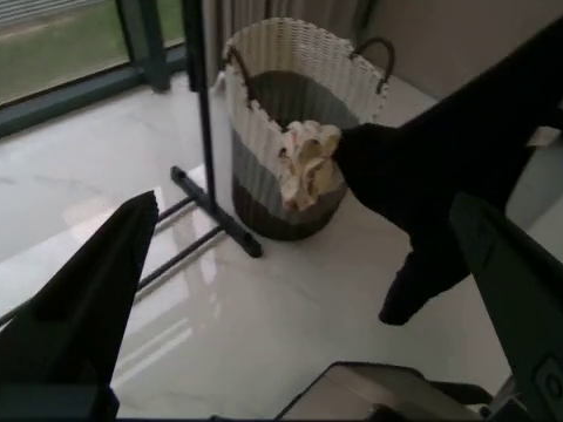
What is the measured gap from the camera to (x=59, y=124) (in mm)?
1294

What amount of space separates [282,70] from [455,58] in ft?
2.673

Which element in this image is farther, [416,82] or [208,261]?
[416,82]

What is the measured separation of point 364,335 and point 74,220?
85.5cm

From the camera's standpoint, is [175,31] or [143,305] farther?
[175,31]

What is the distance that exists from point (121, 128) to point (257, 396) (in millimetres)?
984

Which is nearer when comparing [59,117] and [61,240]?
[61,240]

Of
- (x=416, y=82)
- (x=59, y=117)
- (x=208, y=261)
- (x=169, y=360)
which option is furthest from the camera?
(x=416, y=82)

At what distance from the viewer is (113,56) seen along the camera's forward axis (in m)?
1.418

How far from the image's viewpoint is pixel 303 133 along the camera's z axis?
679 millimetres

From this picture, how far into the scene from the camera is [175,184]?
1.196m

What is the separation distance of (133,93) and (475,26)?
51.26 inches

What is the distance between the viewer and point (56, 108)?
129.3 cm

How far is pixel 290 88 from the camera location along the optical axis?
114.3 centimetres

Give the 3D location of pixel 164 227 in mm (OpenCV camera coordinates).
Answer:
(-337, 48, 1090)

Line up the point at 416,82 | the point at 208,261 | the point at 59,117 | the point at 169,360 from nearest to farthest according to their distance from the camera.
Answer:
the point at 169,360
the point at 208,261
the point at 59,117
the point at 416,82

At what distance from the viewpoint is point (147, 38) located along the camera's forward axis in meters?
1.302

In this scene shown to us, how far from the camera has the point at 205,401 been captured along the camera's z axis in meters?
0.834

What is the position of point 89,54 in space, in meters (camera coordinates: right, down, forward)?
(-0.692, -0.565, 1.350)

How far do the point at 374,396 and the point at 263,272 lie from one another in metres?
0.471

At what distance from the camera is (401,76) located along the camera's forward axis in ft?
5.560

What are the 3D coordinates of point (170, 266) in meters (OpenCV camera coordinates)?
(-0.295, 0.147, 1.005)

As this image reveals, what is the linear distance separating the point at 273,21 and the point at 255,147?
0.405 meters
